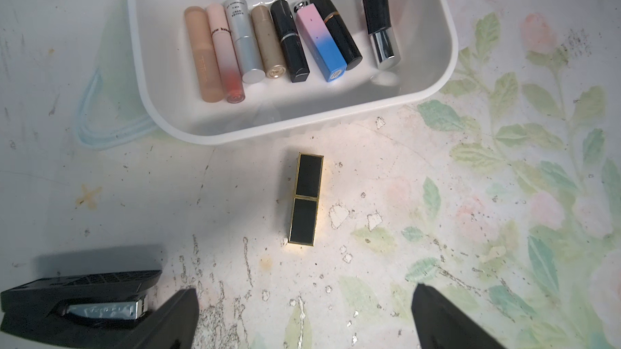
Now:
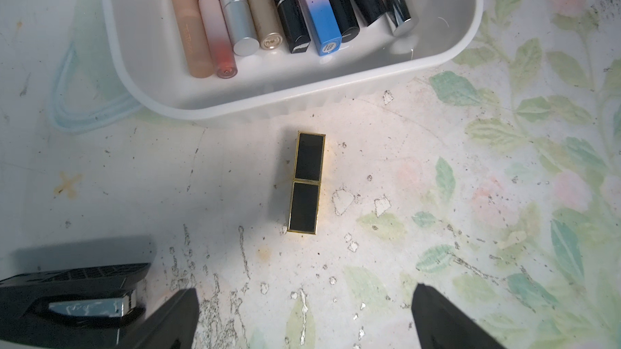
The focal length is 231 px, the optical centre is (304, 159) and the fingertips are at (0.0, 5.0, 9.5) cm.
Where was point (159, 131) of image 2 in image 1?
[173, 149]
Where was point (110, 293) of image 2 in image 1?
[125, 297]
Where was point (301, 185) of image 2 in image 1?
[301, 201]
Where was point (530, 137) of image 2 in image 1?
[508, 160]
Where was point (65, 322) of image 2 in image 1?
[83, 323]
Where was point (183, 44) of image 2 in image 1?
[197, 72]
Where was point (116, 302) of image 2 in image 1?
[130, 306]
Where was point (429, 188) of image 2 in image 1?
[417, 205]
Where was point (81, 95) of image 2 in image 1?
[104, 116]
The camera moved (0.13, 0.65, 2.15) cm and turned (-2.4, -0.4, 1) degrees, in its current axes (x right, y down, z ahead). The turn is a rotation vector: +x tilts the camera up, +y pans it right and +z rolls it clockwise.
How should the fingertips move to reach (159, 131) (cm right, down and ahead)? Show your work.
In image 1: (173, 149)
Lens distortion: small
Without the rotation = (173, 149) rotated by (2.4, 0.4, -1) degrees = (175, 142)
Disparity in x = 175 - 159 = 16 px
Pixels from centre = 175 - 304 = -129 px
Depth = (focal length · move right - pixels from centre · move ahead) / disparity = (231 · 0.13 - (-129) · 2.15) / 16 = (30.03 - (-277.35)) / 16 = 307.38 / 16 = 19.2 cm
Right of the camera = (x - centre x) · depth / focal length = (159 - 304) · 19.2 / 231 = -12.1 cm
Down from the camera = (y - centre y) · depth / focal length = (131 - 159) · 19.2 / 231 = -2.3 cm
Offset = (right, down, depth) - fingertips = (-12.1, -2.3, 19.2) - (0.0, 5.0, 9.5) = (-12.1, -7.3, 9.7) cm
Between the fingers? no
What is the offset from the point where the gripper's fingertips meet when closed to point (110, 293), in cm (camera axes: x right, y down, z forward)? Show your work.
In image 1: (125, 297)
Lens distortion: small
Without the rotation = (125, 297) rotated by (2.4, 0.4, -1) degrees = (134, 286)
Disparity in x = 134 - 110 = 24 px
Pixels from centre = 134 - 304 = -170 px
Depth = (focal length · move right - pixels from centre · move ahead) / disparity = (231 · 0.13 - (-170) · 2.15) / 24 = (30.03 - (-365.5)) / 24 = 395.53 / 24 = 16.5 cm
Right of the camera ≈ -13.9 cm
Down from the camera ≈ 8.9 cm
Offset = (right, down, depth) - fingertips = (-13.9, 8.9, 16.5) - (0.0, 5.0, 9.5) = (-13.9, 3.9, 7.0) cm
Between the fingers? no
